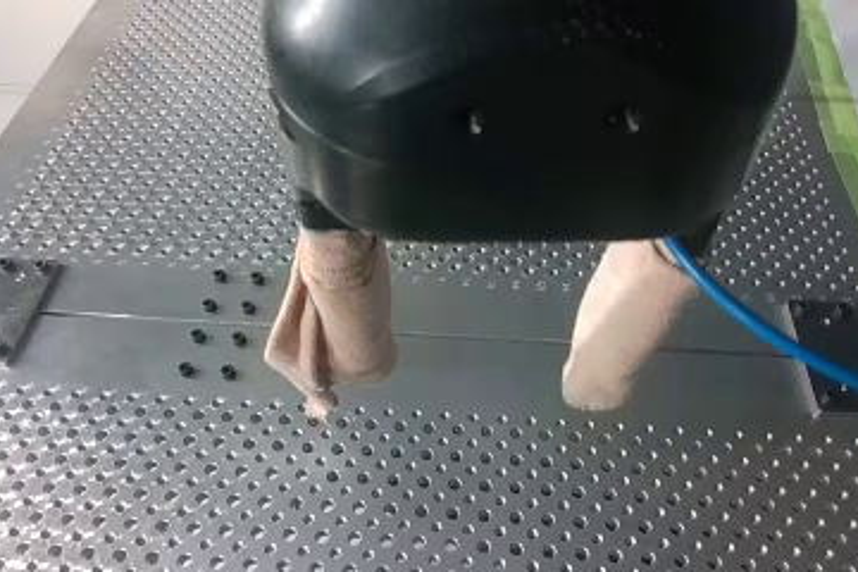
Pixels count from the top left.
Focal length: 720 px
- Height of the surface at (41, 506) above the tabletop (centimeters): 0.0
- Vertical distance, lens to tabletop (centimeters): 43.7
